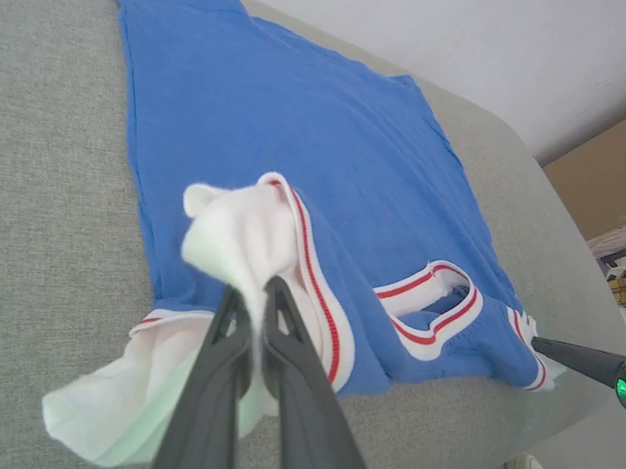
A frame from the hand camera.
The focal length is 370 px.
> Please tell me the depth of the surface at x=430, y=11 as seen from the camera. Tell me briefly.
66.2 centimeters from the camera.
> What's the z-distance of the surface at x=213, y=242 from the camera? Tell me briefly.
Estimated at 9.3 centimeters.
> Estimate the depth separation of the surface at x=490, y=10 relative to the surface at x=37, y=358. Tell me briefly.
Just about 54.6 centimeters.
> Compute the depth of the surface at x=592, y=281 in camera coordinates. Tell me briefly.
The depth is 55.1 centimeters.
